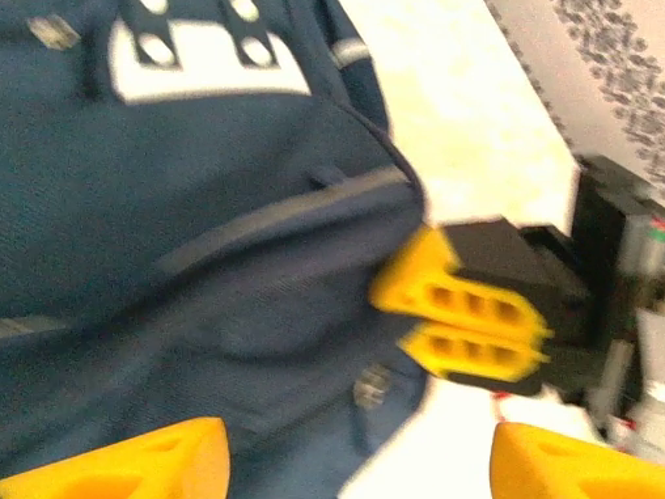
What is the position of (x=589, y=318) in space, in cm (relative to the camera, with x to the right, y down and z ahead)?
(9.3, 2.5, 18.1)

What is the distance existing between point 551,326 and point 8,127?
24.9 centimetres

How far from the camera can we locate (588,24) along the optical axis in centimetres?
63.1

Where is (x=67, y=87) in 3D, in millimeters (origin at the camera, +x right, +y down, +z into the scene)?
(-132, -81, 262)

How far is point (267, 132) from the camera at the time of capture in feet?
0.964

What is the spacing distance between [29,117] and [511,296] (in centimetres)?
23.0

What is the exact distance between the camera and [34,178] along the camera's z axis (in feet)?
0.785

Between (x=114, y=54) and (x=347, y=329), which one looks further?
(x=114, y=54)

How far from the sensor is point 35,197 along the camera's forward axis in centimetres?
23.7

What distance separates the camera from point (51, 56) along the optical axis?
0.262 m

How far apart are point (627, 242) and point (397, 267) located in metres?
0.084

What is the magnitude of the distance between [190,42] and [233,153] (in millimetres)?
85

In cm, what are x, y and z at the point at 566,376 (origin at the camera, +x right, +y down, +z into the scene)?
(8.8, 4.8, 18.8)

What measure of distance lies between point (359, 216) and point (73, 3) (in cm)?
20.0

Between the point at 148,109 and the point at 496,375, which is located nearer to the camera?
the point at 496,375

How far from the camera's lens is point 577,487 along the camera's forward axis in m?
0.066

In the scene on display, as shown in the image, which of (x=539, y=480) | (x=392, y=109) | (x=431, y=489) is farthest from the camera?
(x=392, y=109)

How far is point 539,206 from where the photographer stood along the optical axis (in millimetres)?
555

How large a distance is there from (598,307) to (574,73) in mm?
592

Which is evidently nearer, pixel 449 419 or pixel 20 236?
pixel 20 236

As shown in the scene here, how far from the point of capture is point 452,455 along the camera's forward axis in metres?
0.388

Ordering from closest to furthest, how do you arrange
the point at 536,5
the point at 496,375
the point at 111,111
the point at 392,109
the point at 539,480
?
the point at 539,480, the point at 496,375, the point at 111,111, the point at 392,109, the point at 536,5

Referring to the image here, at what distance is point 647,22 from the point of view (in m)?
0.584
